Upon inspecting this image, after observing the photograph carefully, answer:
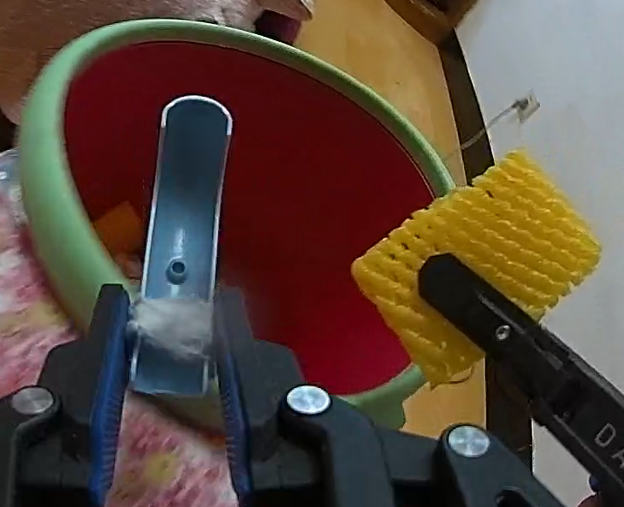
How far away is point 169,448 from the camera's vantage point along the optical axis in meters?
0.173

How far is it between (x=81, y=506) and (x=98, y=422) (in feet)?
0.047

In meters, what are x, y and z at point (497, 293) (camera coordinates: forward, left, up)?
(0.173, -0.064, -0.015)

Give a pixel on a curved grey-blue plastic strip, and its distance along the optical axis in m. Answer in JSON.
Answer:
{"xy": [187, 191], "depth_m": 0.131}

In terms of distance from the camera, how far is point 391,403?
223 mm

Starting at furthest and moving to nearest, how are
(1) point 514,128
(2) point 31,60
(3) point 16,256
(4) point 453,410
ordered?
(1) point 514,128, (4) point 453,410, (2) point 31,60, (3) point 16,256

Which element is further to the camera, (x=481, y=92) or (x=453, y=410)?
(x=481, y=92)

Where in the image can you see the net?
(491,241)

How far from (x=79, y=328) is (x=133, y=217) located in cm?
21.1

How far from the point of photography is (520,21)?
1695mm

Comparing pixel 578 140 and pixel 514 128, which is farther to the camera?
pixel 514 128

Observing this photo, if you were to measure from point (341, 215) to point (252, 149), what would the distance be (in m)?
0.080

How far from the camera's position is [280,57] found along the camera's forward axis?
32.7cm

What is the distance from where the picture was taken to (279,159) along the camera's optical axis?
374 millimetres

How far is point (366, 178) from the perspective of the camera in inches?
13.97

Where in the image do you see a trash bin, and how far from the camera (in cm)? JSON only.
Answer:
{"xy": [46, 149], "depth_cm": 17.4}

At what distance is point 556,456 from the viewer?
100.4cm

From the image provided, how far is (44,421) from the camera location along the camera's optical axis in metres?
0.071

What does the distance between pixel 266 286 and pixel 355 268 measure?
9.63 inches

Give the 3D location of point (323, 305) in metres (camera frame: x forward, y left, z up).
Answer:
(0.385, -0.009, -0.038)
